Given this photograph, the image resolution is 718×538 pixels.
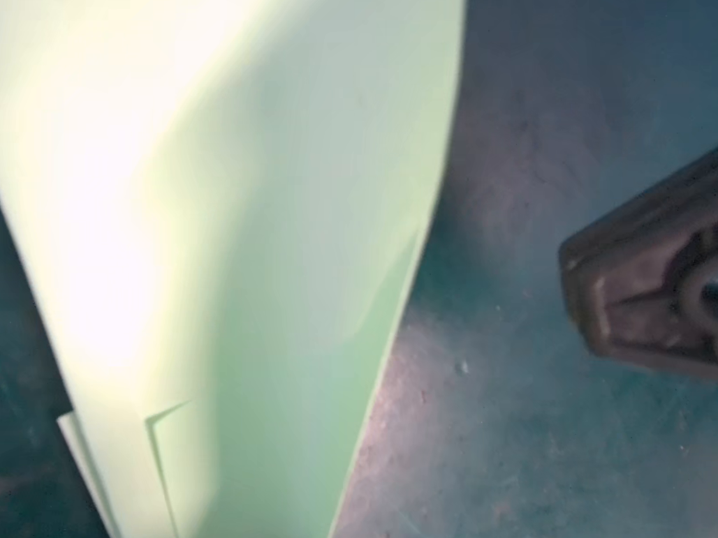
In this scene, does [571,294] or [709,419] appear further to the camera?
[709,419]

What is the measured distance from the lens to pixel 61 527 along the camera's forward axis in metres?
0.07

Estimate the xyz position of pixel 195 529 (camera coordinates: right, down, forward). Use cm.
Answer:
(-3.2, 4.6, 8.5)

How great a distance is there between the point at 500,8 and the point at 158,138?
0.323 ft

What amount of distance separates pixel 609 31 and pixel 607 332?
11.3 centimetres

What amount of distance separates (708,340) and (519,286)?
0.06 m

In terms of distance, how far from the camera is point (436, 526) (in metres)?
0.12

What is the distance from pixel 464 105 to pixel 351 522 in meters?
0.10

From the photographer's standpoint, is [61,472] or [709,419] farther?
[709,419]

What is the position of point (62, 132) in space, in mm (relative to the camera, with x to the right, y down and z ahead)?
(-49, -21, 73)

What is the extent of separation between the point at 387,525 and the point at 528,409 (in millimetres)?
51

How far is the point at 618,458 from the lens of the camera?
15.6 centimetres

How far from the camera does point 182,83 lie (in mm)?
80

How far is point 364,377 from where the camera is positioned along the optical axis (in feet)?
0.35

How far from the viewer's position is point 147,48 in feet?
0.25

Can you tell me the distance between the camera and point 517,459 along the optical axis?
0.435ft

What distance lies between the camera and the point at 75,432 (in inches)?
2.95

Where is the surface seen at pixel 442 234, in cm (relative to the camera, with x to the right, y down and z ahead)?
(2.0, -0.8, 12.0)

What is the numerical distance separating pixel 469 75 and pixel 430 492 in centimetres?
9.8

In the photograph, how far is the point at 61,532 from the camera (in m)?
0.07

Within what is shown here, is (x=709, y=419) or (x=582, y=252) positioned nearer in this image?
(x=582, y=252)
